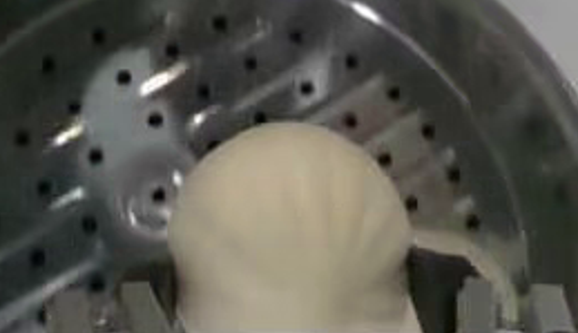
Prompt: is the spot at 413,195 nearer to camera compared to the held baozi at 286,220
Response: no

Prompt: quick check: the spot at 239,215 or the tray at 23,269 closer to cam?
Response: the spot at 239,215

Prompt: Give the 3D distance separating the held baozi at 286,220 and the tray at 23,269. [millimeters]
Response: 149 mm

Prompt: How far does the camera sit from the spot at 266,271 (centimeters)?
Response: 21.0 cm

